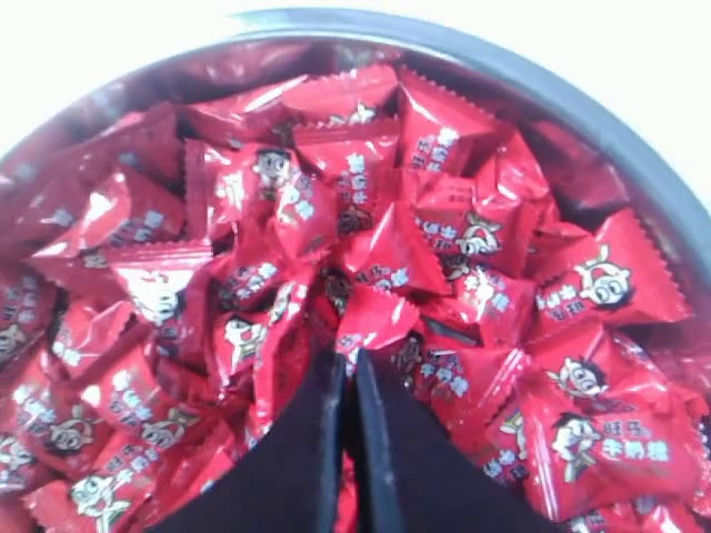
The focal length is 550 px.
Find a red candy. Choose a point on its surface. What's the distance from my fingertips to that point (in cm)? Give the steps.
Where the fingertips would meet: at (351, 389), depth ≈ 12.0 cm
Red candy: at (351, 156), depth ≈ 14.9 cm
Ahead = object depth − fingertip depth = 14.9 − 12.0 = 2.9 cm
Right of the fingertips ≈ 0.0 cm
Down from the fingertips ≈ -5.6 cm
Total distance = √(ahead² + right² + down²) = √(2.9² + 0.0² + (-5.6)²) = 6.3 cm
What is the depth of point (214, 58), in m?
0.149
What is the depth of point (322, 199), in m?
0.148
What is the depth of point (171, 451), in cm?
14.8
